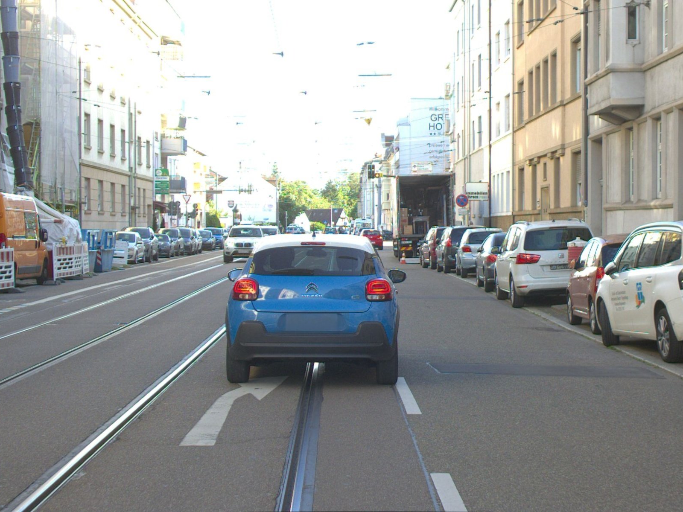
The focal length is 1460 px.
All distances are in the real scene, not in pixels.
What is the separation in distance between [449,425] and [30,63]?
3653 cm

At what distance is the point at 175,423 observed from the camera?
38.4ft

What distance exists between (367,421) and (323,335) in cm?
186

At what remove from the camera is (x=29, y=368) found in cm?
1617

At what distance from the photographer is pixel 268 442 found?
10639 millimetres

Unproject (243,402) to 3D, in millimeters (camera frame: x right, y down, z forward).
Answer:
(-867, 1296, 12991)

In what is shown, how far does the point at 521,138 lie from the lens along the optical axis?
209 feet

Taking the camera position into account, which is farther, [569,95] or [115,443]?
[569,95]

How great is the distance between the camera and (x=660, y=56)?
115 feet

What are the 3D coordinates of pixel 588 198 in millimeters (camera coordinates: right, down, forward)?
(7862, -1833, 46465)

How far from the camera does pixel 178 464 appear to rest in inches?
380

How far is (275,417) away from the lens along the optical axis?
12047 millimetres

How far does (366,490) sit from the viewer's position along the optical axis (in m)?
8.68

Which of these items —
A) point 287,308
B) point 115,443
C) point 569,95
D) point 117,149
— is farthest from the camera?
point 117,149

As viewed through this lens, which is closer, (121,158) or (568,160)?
(568,160)

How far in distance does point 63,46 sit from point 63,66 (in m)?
0.74

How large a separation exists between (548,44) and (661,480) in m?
45.7

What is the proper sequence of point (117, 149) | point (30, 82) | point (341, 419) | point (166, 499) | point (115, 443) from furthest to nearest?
point (117, 149) → point (30, 82) → point (341, 419) → point (115, 443) → point (166, 499)

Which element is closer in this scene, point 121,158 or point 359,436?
point 359,436

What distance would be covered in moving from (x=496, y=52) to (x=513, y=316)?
49.3m

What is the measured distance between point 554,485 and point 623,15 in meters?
28.2

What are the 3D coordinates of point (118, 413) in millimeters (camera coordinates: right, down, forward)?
(-1856, 1302, 12222)

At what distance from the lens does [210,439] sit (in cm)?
1071
